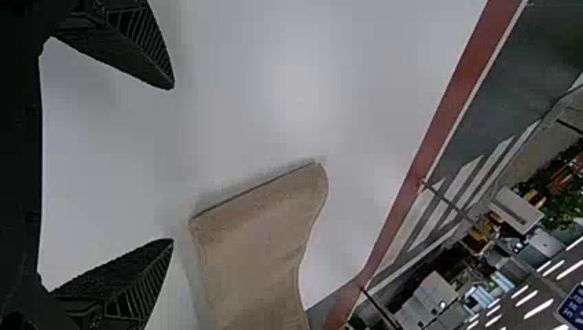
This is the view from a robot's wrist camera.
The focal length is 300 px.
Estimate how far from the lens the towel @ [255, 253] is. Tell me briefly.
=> Somewhere near 393 mm.
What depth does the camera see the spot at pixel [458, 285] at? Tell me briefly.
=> Somewhere near 8244 mm.
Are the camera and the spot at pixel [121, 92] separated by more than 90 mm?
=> yes
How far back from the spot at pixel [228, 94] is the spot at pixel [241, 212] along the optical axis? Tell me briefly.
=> Around 76 mm deeper.
